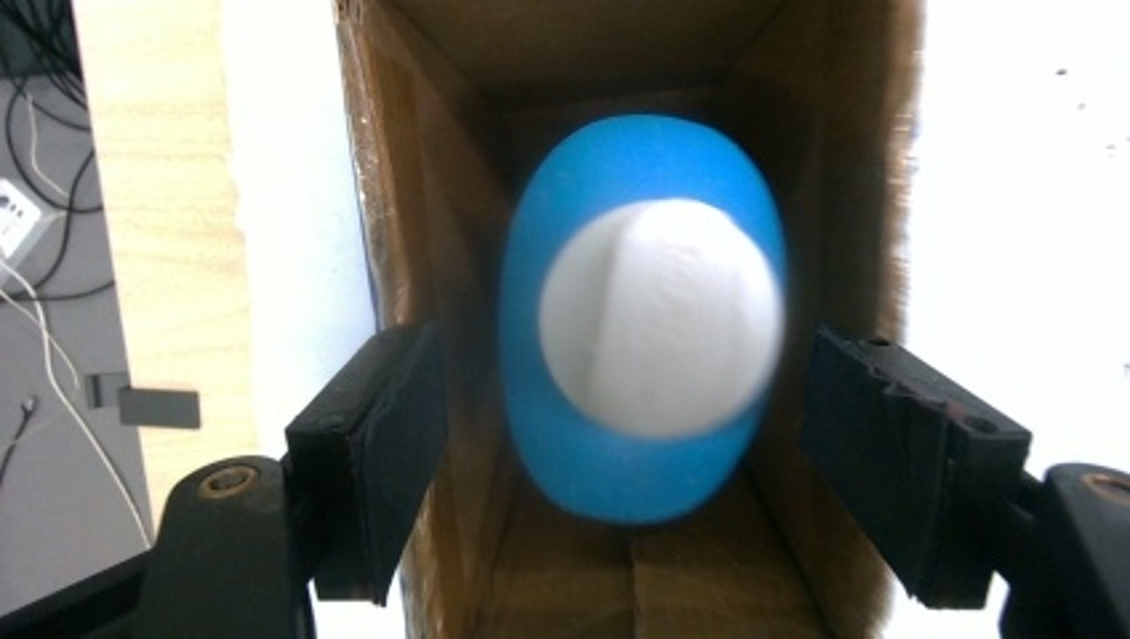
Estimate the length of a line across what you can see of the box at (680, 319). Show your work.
Physical size ≈ 9.1 cm
Opposite edges: (385, 319), (899, 319)
Apparent size = 899 - 385 = 514 px
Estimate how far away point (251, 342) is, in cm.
29.2
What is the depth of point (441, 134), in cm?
14.4
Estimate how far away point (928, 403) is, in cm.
6.9
